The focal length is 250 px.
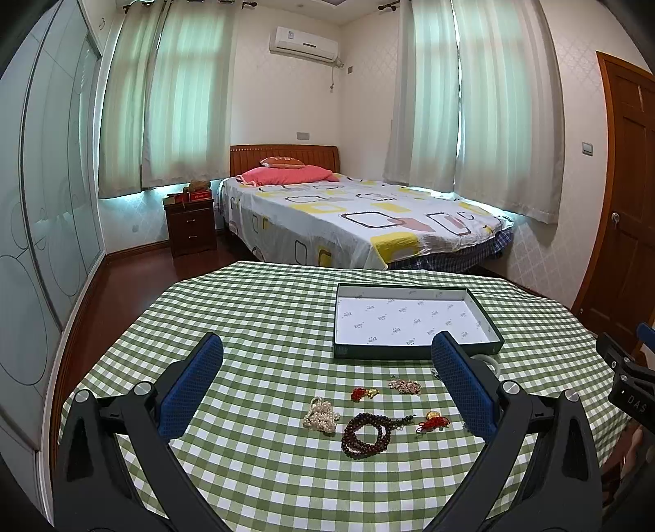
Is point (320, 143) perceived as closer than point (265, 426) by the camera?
No

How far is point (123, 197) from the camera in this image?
5.726 ft

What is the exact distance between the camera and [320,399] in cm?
32.2

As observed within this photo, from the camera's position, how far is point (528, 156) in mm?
1196

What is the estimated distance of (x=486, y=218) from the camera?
1420 mm

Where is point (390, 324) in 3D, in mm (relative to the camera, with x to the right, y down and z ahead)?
(126, 122, 491)

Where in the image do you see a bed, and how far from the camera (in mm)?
(348, 221), 952 mm

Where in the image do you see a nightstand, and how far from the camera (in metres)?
[190,225], 1.961 metres

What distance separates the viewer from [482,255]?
130.5cm

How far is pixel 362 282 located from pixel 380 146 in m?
2.216

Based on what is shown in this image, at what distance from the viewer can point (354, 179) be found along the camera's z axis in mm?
2599

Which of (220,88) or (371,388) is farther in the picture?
(220,88)

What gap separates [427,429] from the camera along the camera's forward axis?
0.268m

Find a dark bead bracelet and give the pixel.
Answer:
[365, 435]

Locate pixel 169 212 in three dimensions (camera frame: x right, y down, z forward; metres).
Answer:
(-1.336, -0.439, 1.799)

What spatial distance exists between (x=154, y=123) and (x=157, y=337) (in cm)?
218.8

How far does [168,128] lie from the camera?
5.630ft

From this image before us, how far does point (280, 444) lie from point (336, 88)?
3407 millimetres

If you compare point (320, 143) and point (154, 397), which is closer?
point (154, 397)

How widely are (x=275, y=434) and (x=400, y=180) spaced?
7.564 feet

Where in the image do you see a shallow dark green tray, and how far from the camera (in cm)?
(414, 355), 39.2 cm
